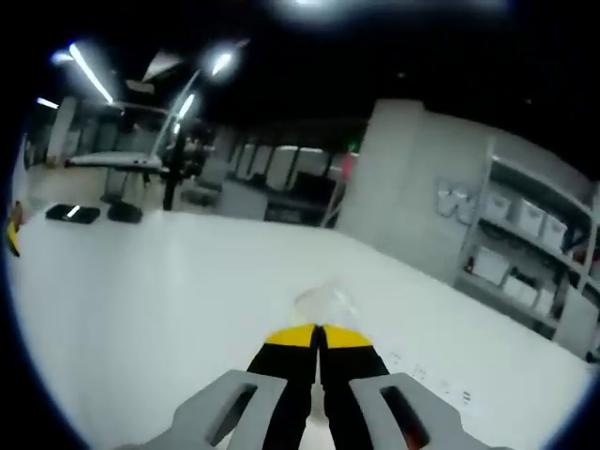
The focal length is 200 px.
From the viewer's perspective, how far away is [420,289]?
1.659ft

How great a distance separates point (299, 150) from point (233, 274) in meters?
3.92

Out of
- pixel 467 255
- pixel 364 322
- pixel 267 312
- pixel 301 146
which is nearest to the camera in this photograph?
pixel 267 312

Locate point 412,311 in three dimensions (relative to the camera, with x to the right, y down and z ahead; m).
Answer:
(0.206, 0.163, 0.353)

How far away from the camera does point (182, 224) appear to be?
41.8cm

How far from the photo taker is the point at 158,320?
145 millimetres

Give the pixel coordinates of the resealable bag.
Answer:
[323,303]

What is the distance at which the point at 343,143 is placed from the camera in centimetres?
326.4

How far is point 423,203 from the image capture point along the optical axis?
219.6 cm

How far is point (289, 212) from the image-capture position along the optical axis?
88.14 inches

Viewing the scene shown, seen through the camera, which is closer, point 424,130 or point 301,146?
point 424,130

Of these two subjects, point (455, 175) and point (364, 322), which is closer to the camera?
point (364, 322)

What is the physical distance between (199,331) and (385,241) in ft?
8.08

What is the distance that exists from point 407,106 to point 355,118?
1180mm

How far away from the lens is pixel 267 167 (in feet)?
13.92

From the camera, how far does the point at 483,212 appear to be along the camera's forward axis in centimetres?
134.9

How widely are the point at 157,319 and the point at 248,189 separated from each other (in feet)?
7.14

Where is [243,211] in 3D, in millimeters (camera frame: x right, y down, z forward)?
(-831, -257, 2219)
